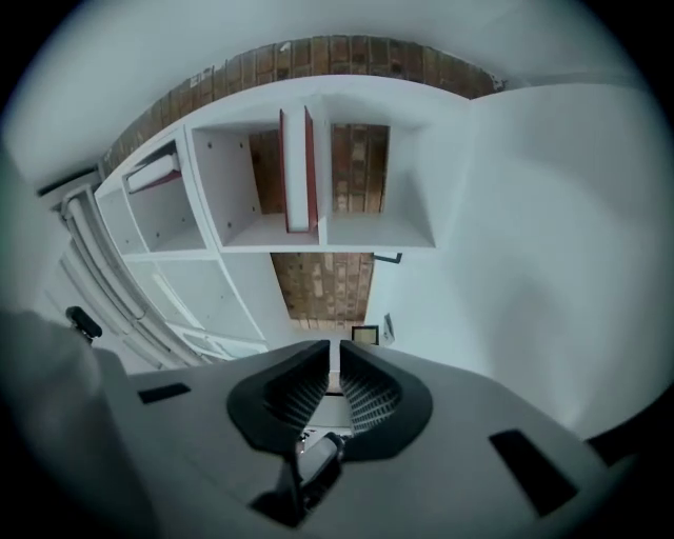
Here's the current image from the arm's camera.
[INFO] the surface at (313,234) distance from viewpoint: 0.35 metres.
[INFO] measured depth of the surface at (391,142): 0.37 metres.
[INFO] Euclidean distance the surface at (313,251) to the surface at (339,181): 0.33 metres.
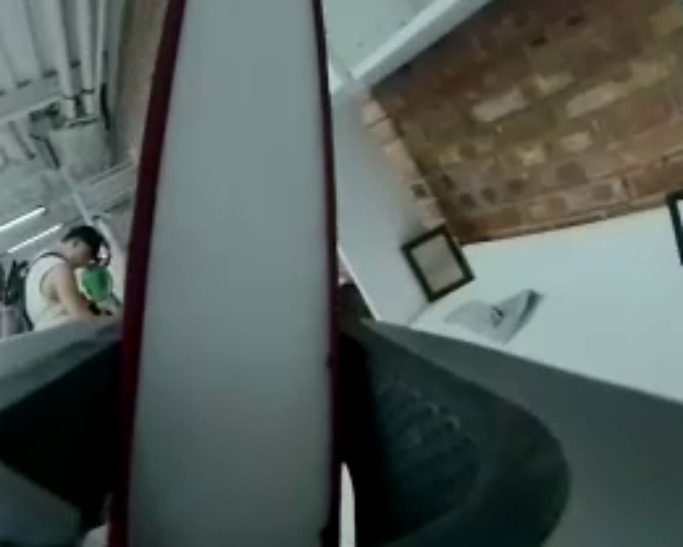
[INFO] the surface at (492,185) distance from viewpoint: 0.88 metres.
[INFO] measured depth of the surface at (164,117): 0.08 metres.
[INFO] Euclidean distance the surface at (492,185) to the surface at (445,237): 0.16 metres.
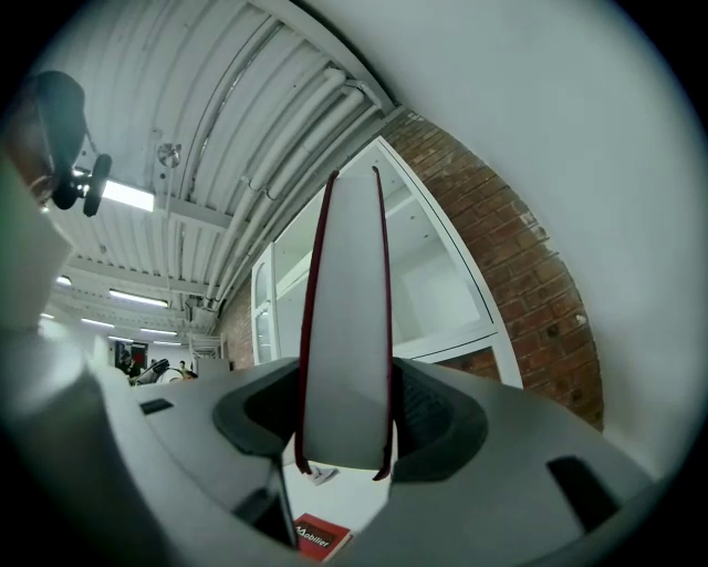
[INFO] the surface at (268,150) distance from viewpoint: 1.15 metres.
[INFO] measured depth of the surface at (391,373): 0.08 metres.
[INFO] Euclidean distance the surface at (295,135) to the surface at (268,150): 0.49 metres.
